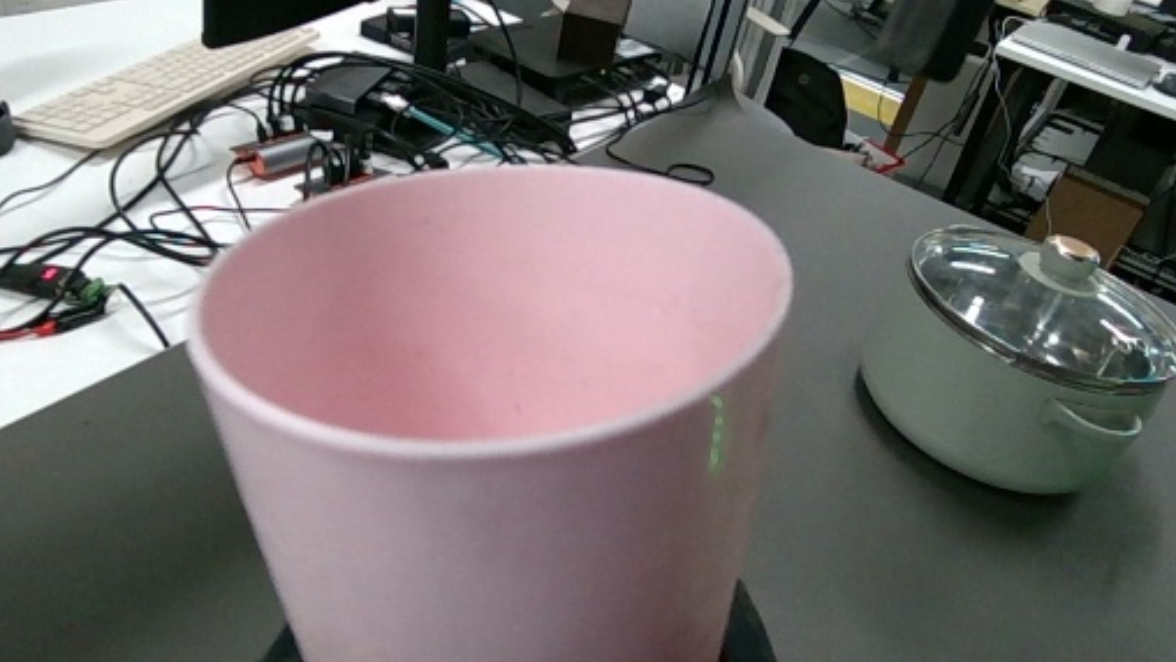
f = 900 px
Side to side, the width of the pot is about 210 mm.
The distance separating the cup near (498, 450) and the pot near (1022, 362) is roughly 706 mm.
